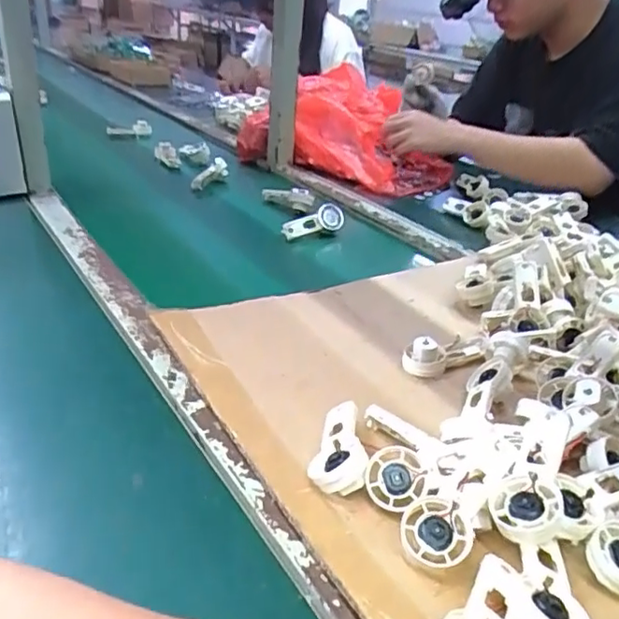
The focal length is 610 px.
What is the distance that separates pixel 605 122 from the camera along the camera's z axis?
41.11 inches

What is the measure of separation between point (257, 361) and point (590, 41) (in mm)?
1062

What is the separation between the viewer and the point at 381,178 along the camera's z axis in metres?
1.053

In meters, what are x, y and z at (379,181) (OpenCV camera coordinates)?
(0.121, -0.222, 1.061)

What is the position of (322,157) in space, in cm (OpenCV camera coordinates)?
(2.4, -28.4, 114.1)

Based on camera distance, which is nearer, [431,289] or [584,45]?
[431,289]

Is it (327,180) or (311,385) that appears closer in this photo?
(311,385)

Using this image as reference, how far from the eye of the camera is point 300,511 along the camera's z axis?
39.1 centimetres

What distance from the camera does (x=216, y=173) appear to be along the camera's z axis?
3.579 ft

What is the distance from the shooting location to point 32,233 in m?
0.829

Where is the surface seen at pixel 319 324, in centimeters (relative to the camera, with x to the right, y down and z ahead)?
(1.0, 1.5, 60.9)

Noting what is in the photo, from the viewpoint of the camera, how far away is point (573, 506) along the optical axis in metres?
0.364

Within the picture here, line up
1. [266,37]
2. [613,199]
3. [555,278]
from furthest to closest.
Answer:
1. [266,37]
2. [613,199]
3. [555,278]

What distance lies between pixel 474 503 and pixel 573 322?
291 millimetres

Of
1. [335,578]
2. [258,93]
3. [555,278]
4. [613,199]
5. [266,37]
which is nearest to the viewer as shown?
[335,578]

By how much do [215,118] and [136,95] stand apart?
307 millimetres

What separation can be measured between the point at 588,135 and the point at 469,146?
0.201 metres

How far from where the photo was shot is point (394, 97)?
1315mm

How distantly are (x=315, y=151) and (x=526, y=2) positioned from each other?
470 mm

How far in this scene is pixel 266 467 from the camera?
1.397 ft

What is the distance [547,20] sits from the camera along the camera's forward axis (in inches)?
46.04

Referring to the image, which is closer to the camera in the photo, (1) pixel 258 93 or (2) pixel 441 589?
(2) pixel 441 589

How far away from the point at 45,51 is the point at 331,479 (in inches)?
94.84
